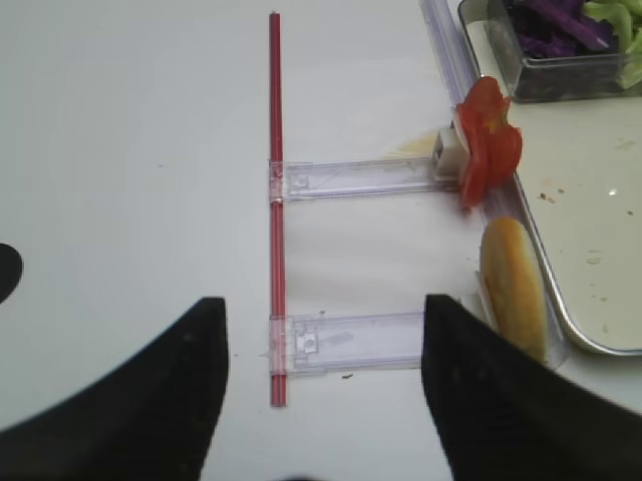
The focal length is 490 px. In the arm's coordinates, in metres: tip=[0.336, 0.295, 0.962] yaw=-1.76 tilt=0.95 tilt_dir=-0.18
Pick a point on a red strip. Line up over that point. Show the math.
Red strip: at (279, 380)
Going straight down, the gripper lands at: (329, 452)
Error right in the image ≈ -0.032 m
Error up in the image ≈ 0.042 m
Image right, in the arm's axes = (cos(yaw), sin(yaw)) = (cos(-1.76), sin(-1.76)) = (-0.188, -0.982)
Image up, in the arm's axes = (-sin(yaw), cos(yaw)) = (0.982, -0.188)
Move = error right · image right + error up · image up = -0.032 · (-0.188, -0.982) + 0.042 · (0.982, -0.188) = (0.047, 0.024) m
Goal = tip + move = (0.336, 0.295) + (0.047, 0.024) = (0.383, 0.319) m
Distance to move = √(0.047² + 0.024²) = 0.053 m
Lined up before the move (within 0.02 m)? 0.053 ≥ 0.02, so no
